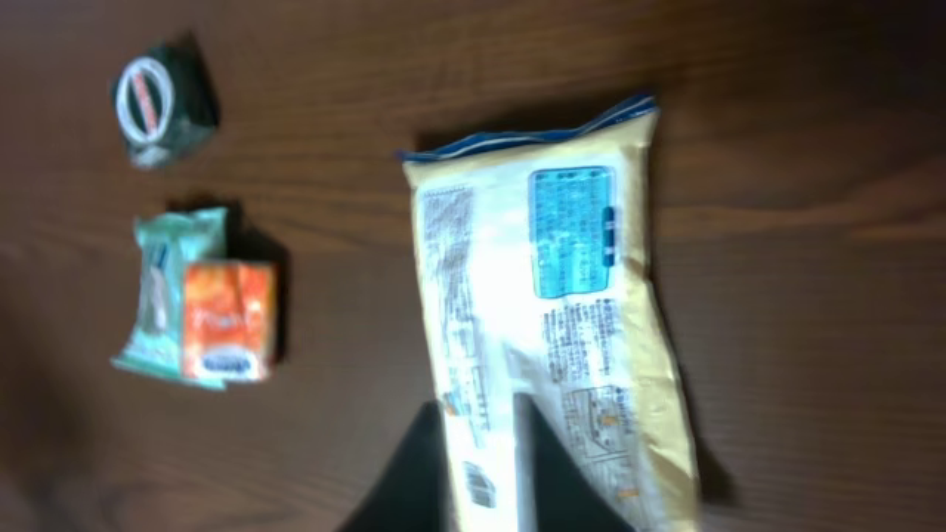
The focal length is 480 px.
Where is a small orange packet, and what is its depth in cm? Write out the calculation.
Location: (228, 285)
Edges: (228, 380), (231, 262)
Size in the image = sqrt((231 - 228)^2 + (380 - 262)^2) = 118 px
Actual size ≈ 7.5 cm
Depth = focal length * actual size / size in the image = 480 * 7.5 / 118 = 30.5 cm
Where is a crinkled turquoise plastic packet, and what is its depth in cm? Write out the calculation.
Location: (182, 237)
Edges: (168, 378), (170, 212)
Size in the image = sqrt((170 - 168)^2 + (378 - 212)^2) = 166 px
Actual size ≈ 11.3 cm
Depth = focal length * actual size / size in the image = 480 * 11.3 / 166 = 32.7 cm
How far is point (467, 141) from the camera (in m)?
0.243
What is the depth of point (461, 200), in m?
0.226
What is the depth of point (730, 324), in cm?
22.6
